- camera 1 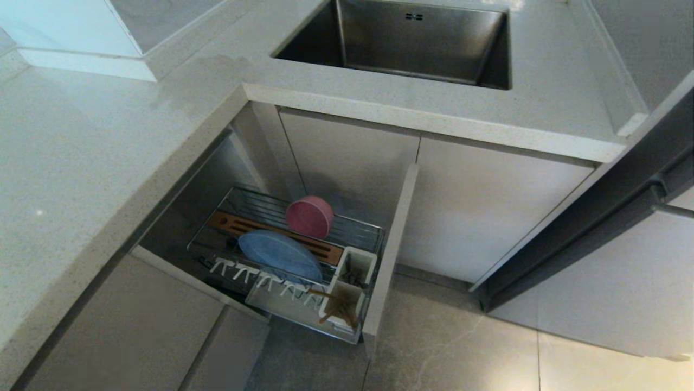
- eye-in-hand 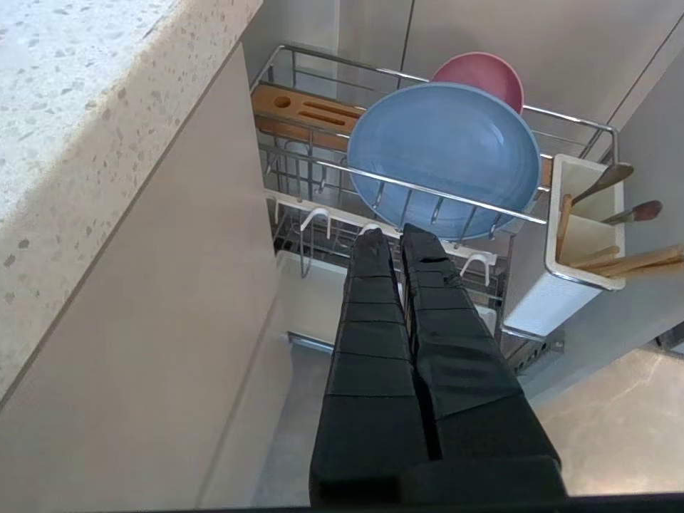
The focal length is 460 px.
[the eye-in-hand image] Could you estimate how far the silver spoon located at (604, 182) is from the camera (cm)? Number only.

48.7

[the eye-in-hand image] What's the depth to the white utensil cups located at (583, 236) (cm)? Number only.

46.7

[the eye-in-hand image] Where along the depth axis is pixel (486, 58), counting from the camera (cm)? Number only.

52.1

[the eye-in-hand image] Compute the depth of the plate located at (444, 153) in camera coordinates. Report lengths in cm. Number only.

47.2

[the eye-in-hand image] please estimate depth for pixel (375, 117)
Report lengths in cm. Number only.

46.3

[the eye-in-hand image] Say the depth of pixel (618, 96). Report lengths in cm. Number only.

63.2

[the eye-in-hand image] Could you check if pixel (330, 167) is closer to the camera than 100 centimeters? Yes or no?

yes

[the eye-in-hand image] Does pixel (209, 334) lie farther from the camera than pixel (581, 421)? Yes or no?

no

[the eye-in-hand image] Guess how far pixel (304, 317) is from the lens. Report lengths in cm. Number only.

84.2

